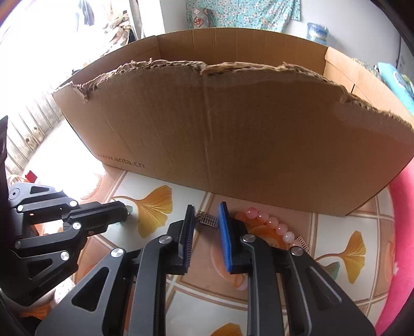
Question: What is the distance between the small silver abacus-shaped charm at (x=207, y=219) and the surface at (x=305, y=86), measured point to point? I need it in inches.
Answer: 4.5 inches

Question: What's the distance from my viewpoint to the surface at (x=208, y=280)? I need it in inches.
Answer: 3.9 inches

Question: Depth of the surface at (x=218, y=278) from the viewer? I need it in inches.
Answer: 3.9 inches

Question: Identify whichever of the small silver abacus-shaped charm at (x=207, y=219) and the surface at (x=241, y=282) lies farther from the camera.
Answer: the small silver abacus-shaped charm at (x=207, y=219)

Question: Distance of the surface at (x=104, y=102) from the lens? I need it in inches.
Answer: 3.1 inches

